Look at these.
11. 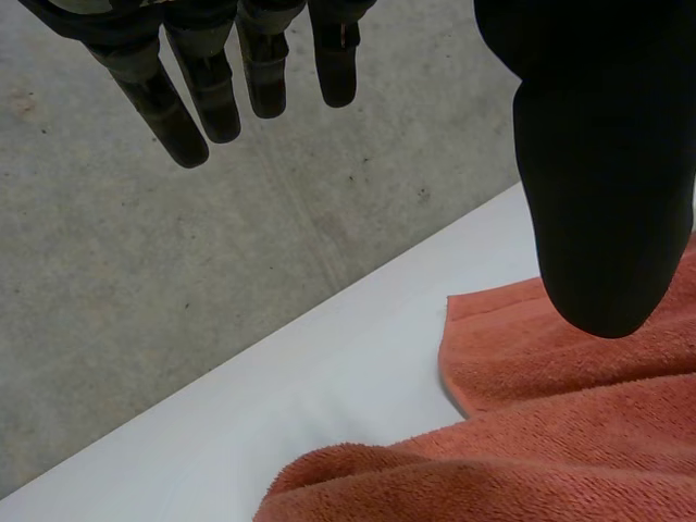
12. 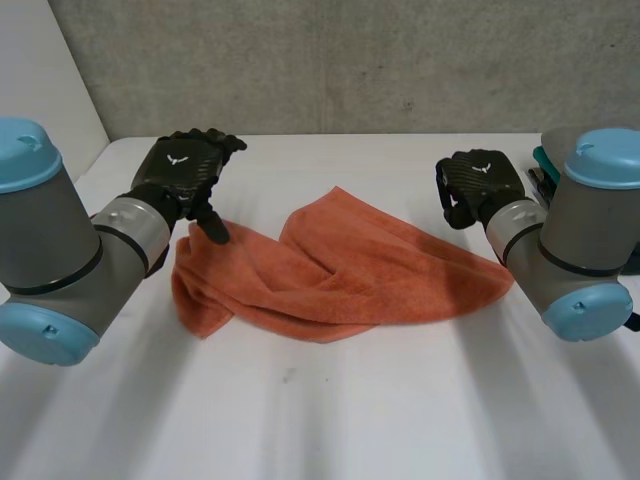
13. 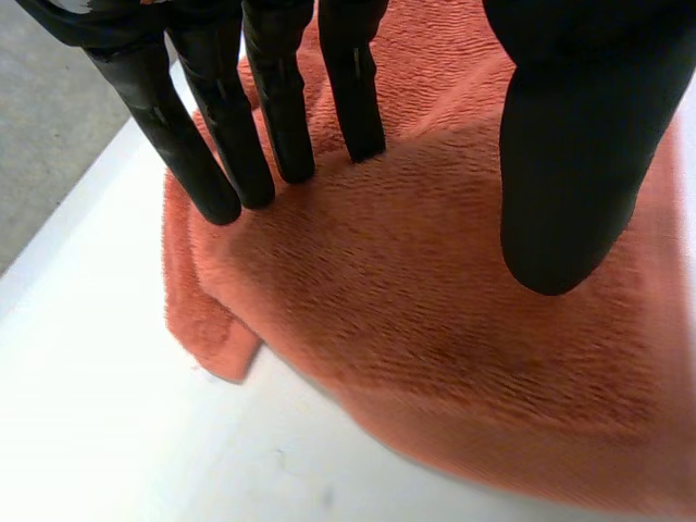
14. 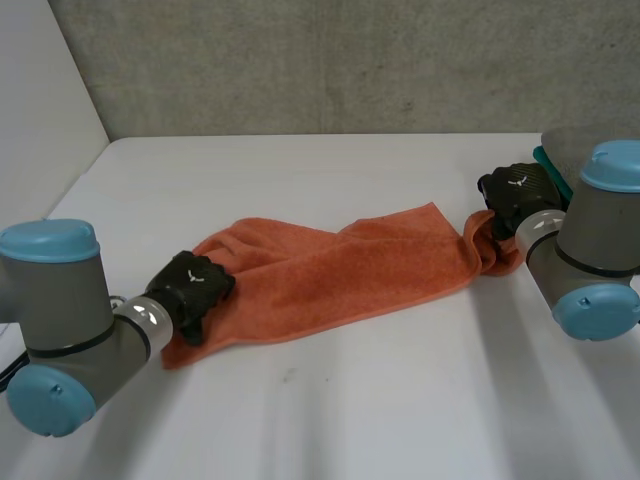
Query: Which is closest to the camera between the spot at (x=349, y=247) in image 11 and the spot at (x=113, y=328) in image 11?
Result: the spot at (x=113, y=328) in image 11
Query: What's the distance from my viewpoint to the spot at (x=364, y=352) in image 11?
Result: 47.1 centimetres
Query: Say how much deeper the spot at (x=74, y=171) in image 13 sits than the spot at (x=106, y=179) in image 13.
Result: 8.5 centimetres
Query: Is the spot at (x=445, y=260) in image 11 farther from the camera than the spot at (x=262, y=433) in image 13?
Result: yes
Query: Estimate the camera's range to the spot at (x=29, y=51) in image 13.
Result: 50.7 centimetres
